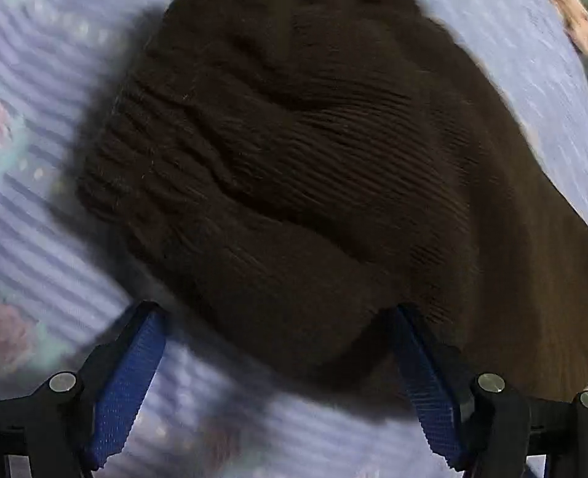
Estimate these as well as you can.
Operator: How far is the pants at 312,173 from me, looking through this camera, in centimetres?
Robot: 10.1
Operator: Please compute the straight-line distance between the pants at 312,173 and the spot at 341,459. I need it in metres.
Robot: 0.124
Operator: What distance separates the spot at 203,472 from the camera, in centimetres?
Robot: 11.2
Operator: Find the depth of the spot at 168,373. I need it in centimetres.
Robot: 11.1
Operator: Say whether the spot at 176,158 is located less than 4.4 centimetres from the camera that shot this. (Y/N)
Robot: N
